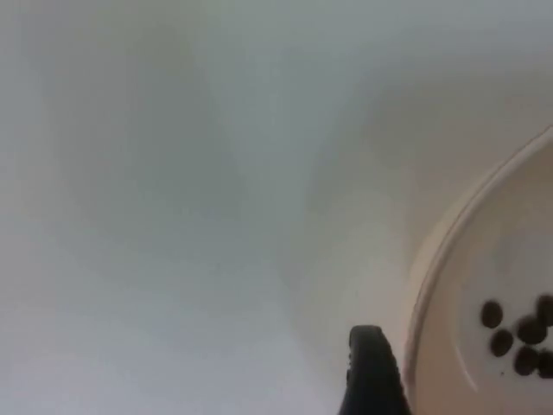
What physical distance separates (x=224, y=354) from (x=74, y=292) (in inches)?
2.30

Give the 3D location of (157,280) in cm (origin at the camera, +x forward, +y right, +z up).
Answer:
(19.3, -4.4, -2.3)

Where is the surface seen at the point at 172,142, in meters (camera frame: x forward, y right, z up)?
(0.189, -0.038, 0.027)

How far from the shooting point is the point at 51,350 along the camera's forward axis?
19.4cm

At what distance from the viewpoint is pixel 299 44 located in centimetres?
18.8

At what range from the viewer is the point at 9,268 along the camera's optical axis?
19.0cm

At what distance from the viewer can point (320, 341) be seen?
0.198m

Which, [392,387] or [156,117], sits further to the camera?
[156,117]

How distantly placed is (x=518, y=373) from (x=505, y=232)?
0.173 ft

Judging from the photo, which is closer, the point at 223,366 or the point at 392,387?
the point at 392,387

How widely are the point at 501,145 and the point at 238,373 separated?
0.418 ft

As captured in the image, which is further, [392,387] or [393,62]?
[393,62]

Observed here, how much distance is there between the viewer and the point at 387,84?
19.0 centimetres

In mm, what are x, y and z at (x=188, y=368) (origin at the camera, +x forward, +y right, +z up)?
(197, -34, -56)

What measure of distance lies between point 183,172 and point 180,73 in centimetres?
3.4

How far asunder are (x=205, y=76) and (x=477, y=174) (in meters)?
0.104

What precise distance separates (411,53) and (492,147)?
4.5cm

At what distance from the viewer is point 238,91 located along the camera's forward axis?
0.617 ft

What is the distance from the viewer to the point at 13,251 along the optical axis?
0.190m

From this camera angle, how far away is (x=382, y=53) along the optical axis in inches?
7.46

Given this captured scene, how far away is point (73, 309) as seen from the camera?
19.3 centimetres
